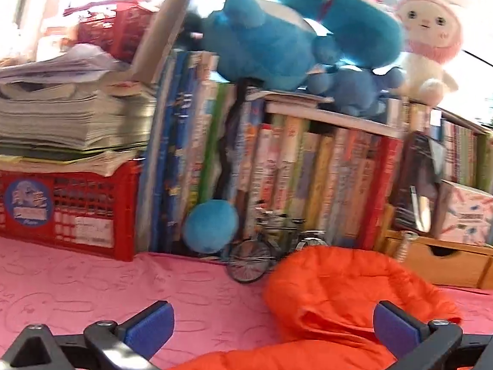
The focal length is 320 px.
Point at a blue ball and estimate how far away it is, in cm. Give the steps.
Location: (210, 225)
Edge pixels: (210, 199), (210, 254)
Apparent size = 254 - 199 = 55 px
True size ≈ 7.4 cm
Depth = focal length × true size / apparent size = 320 × 7.4 / 55 = 43.1 cm
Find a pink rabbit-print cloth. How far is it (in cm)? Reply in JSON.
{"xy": [41, 293], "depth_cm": 29.5}
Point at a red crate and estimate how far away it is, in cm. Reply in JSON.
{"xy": [50, 212], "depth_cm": 38.0}
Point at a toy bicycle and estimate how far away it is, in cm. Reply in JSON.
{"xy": [264, 250], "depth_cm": 43.1}
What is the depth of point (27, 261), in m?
0.342
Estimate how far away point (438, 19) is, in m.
0.419
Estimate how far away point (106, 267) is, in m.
0.380
